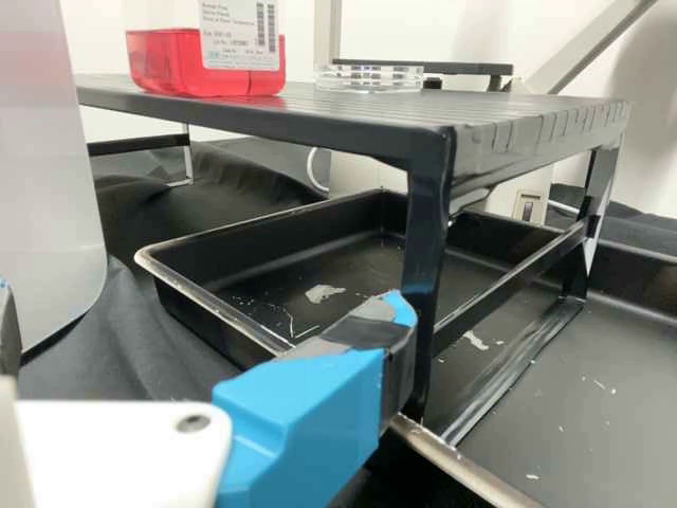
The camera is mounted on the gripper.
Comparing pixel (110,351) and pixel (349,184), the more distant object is pixel (349,184).
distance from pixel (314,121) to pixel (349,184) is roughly 421 millimetres
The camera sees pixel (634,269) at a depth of 362 millimetres.
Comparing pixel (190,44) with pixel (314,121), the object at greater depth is pixel (190,44).
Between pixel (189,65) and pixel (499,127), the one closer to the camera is pixel (499,127).
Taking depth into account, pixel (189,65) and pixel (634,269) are 340 millimetres apart.
